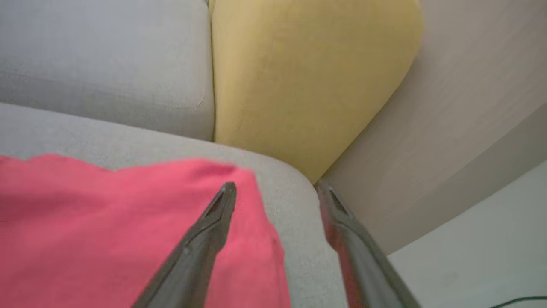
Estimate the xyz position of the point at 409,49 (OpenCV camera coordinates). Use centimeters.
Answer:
(22.2, -20.0, 33.8)

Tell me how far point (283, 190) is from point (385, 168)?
25.3cm

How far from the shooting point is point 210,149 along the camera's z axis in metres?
0.336

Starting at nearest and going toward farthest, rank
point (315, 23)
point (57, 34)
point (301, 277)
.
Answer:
point (301, 277)
point (315, 23)
point (57, 34)

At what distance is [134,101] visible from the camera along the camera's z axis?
1.209ft

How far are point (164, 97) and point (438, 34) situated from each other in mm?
509

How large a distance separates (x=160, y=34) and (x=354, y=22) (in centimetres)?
50.9

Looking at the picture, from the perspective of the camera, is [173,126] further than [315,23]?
Yes

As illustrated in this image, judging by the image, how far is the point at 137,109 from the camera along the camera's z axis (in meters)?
0.371

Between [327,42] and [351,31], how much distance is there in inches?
1.43

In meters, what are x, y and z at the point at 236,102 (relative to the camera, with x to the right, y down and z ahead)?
(-0.074, -0.133, 0.408)

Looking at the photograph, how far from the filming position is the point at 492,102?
0.313 meters

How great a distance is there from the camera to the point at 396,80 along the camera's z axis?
0.371 m

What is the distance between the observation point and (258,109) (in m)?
0.384

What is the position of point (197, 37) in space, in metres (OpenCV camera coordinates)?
(-0.247, -0.429, 0.670)

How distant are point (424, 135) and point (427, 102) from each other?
0.060m

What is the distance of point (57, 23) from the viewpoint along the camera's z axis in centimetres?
38.2

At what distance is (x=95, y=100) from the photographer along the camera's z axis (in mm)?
342

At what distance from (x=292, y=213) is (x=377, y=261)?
24.4cm

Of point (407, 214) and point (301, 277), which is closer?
point (301, 277)

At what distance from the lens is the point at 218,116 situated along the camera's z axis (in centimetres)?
46.8

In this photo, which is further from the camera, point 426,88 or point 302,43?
point 426,88

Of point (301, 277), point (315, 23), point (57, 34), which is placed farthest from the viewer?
point (57, 34)
